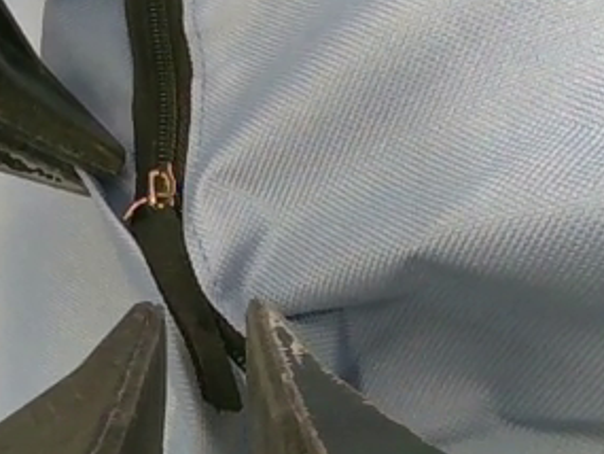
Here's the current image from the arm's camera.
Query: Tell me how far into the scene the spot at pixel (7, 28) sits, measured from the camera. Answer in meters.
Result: 0.173 m
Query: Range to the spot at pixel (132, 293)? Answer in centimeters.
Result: 21.6 cm
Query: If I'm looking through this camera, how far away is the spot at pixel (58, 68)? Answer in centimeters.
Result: 20.1 cm
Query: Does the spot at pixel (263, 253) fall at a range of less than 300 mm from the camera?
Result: yes
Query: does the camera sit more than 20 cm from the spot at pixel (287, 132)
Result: no
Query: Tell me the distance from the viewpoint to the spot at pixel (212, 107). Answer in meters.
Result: 0.179 m
